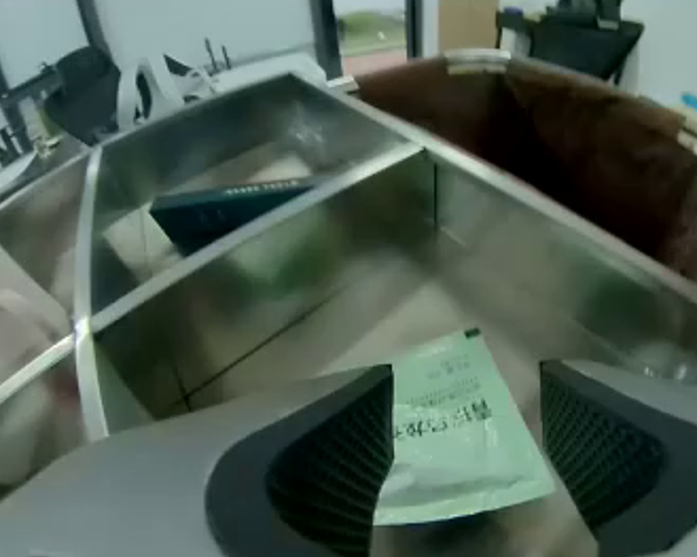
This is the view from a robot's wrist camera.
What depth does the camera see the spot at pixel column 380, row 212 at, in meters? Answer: 0.22 meters.
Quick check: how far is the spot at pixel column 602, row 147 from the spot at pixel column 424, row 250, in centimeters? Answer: 32 centimeters.
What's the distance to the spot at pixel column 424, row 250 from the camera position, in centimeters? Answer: 25 centimeters.
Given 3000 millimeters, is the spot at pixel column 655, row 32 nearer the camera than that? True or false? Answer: True.
